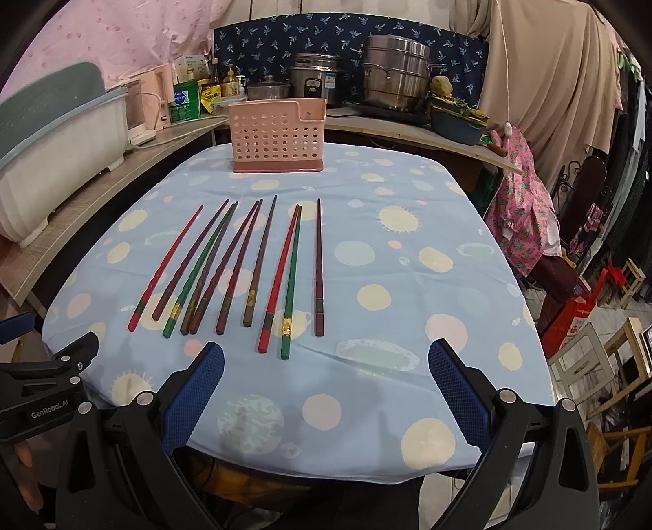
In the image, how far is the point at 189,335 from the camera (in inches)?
8.35

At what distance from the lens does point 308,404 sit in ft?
0.585

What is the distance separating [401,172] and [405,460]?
522mm

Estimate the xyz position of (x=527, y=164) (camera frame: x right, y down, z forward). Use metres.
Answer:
(0.850, -0.468, 0.749)

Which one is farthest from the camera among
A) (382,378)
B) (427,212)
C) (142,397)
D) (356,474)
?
(427,212)

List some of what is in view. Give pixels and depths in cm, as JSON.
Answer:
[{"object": "holder", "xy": [278, 137], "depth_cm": 42.1}]

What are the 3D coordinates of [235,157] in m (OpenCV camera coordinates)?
(-0.187, -0.237, 0.450)

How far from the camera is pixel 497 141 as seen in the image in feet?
2.924

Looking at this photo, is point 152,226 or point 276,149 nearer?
point 152,226

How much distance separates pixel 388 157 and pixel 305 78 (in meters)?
0.609

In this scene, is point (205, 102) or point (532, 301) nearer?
point (205, 102)

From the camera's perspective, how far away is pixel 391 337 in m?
0.225

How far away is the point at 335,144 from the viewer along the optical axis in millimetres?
625

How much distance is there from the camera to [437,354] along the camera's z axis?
0.102 m

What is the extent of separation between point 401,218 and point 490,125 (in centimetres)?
110.5

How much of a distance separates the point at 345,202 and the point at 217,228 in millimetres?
198

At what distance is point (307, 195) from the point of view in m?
0.400

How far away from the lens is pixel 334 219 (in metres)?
0.352
